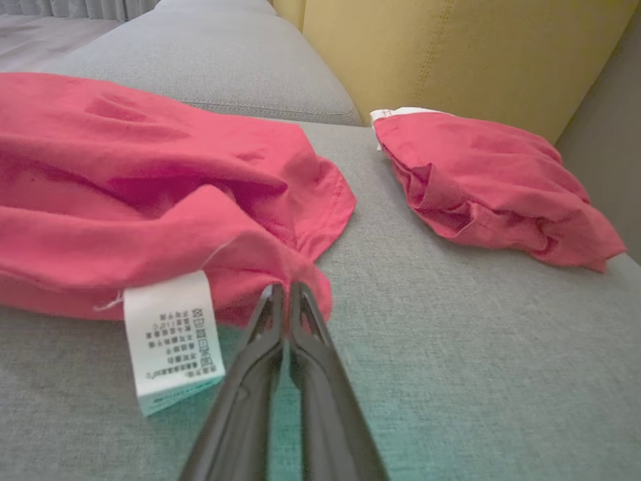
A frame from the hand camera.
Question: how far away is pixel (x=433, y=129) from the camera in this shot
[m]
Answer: 0.271 m.

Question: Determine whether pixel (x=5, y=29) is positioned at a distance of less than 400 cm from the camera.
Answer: Yes.

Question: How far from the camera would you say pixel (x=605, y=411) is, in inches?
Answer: 5.8 in.

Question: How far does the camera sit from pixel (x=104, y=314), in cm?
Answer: 10.1 cm.

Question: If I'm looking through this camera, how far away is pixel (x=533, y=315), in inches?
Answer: 7.3 in.

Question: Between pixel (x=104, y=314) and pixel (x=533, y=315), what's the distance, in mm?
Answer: 204 mm.

